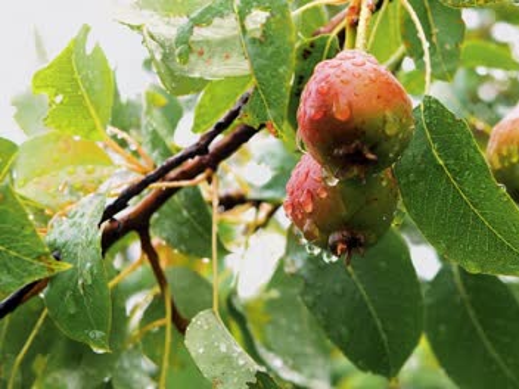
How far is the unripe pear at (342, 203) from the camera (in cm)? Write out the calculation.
Edge pixels: (284, 199), (394, 218)
Real size ≈ 3.3 cm
Size in pixels = √((394 − 284)² + (218 − 199)²) = 112 px
Focal length ≈ 1450 px
Distance from the camera = focal length × real size / size in pixels = 1450 × 3.3 / 112 = 42.7 cm
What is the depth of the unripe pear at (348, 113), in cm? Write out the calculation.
Edge pixels: (353, 49), (353, 176)
Real size ≈ 3.6 cm
Size in pixels = 176 − 49 = 127 px
Distance from the camera = focal length × real size / size in pixels = 1450 × 3.6 / 127 = 41.1 cm
